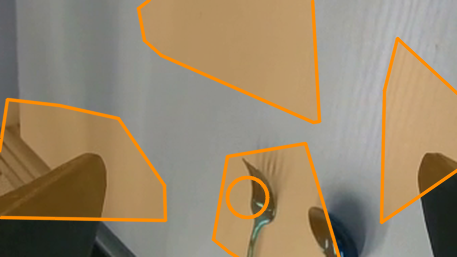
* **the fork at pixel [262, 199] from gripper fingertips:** 9.1 inches
